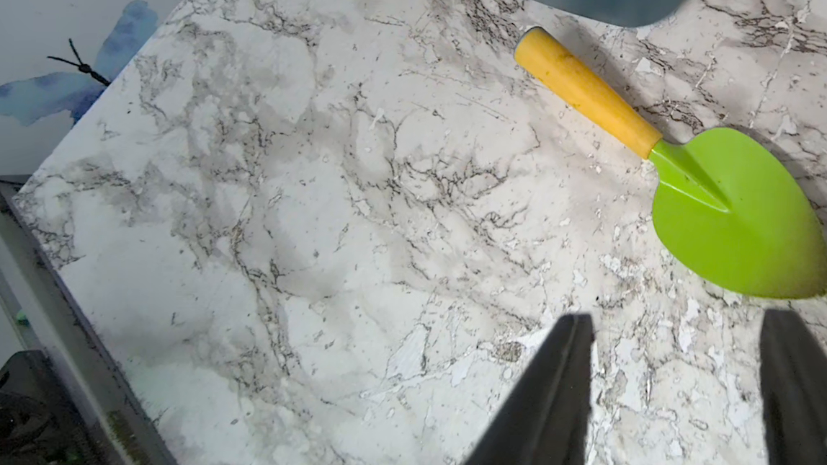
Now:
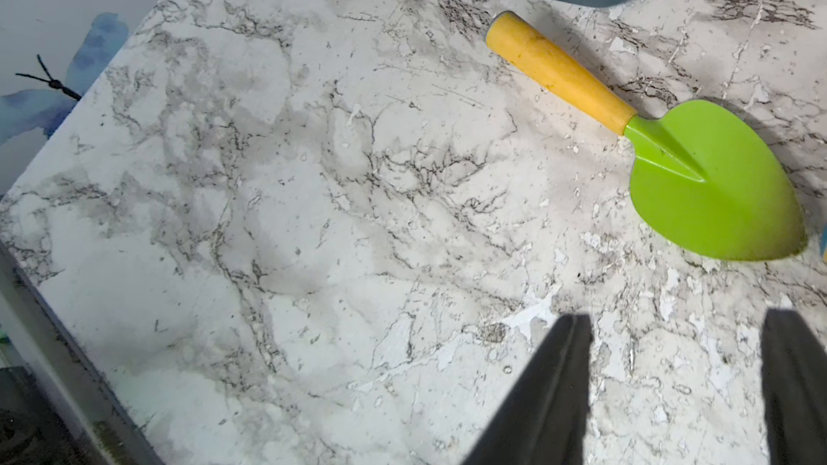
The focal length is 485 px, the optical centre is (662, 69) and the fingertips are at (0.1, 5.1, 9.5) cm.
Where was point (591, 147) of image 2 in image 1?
[614, 169]
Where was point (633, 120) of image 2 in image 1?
[658, 144]
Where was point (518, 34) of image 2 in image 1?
[547, 51]
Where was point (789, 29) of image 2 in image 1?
[819, 61]
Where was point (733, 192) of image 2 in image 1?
[758, 225]
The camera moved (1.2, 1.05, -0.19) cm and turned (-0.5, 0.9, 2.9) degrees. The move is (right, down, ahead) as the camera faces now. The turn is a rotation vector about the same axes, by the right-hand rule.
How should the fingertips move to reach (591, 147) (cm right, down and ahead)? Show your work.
Same point in image 1: (614, 169)
Lens distortion: small
Without the rotation = (614, 169) rotated by (0.5, -0.9, -2.9) degrees = (611, 167)
Disparity in x = 611 - 591 = 20 px
Pixels from centre = 611 - 662 = -51 px
Depth = (focal length * move right - pixels from centre * move ahead) / disparity = (485 * 1.2 - (-51) * (-0.19)) / 20 = (582 - 9.69) / 20 = 572.31 / 20 = 28.6 cm
Right of the camera: about -4.2 cm
Down from the camera: about 4.3 cm
Offset = (right, down, depth) - fingertips = (-4.2, 4.3, 28.6) - (0.1, 5.1, 9.5) = (-4.3, -0.8, 19.1) cm
Between the fingers? no
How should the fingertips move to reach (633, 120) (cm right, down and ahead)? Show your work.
Same point in image 1: (658, 144)
Lens distortion: small
Without the rotation = (658, 144) rotated by (0.5, -0.9, -2.9) degrees = (654, 140)
Disparity in x = 654 - 633 = 21 px
Pixels from centre = 654 - 662 = -8 px
Depth = (focal length * move right - pixels from centre * move ahead) / disparity = (485 * 1.2 - (-8) * (-0.19)) / 21 = (582 - 1.52) / 21 = 580.48 / 21 = 27.6 cm
Right of the camera: about -1.6 cm
Down from the camera: about 2.7 cm
Offset = (right, down, depth) - fingertips = (-1.6, 2.7, 27.6) - (0.1, 5.1, 9.5) = (-1.7, -2.4, 18.1) cm
Between the fingers? no
